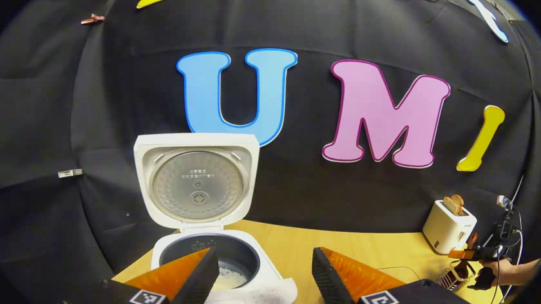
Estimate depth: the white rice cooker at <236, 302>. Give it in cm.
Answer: Approx. 22.0 cm
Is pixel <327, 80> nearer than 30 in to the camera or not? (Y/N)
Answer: Y
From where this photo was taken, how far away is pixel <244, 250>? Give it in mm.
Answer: Approx. 410 mm
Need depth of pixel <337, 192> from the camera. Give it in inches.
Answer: Approx. 23.8 in
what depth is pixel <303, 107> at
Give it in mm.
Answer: Approx. 518 mm
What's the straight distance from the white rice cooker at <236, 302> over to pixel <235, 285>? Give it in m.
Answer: Approx. 0.183 m
